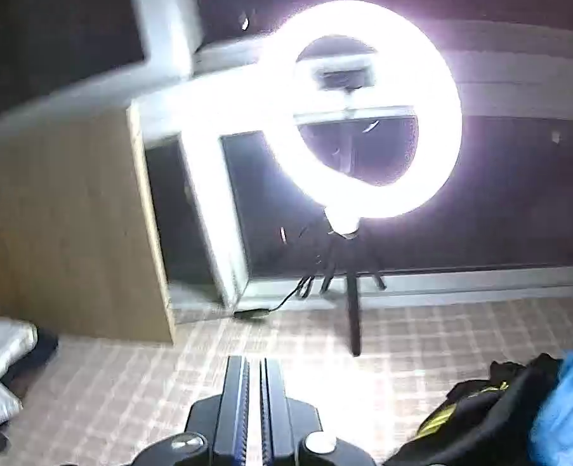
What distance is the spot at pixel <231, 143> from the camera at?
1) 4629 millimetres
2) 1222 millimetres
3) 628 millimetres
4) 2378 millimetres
3

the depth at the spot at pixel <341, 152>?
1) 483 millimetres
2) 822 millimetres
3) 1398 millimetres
1

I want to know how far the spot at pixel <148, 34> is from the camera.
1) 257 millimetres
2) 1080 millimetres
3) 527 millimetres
3

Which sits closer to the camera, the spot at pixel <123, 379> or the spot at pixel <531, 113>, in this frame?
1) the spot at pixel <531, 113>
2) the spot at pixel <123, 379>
1

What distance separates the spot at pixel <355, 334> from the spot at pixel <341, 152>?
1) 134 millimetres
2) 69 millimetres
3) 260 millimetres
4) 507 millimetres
3

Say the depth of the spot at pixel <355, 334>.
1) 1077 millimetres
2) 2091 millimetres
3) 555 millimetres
3

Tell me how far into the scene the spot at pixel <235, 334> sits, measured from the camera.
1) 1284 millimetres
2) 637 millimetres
2

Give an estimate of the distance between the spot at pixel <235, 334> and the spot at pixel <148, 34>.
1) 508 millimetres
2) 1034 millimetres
1

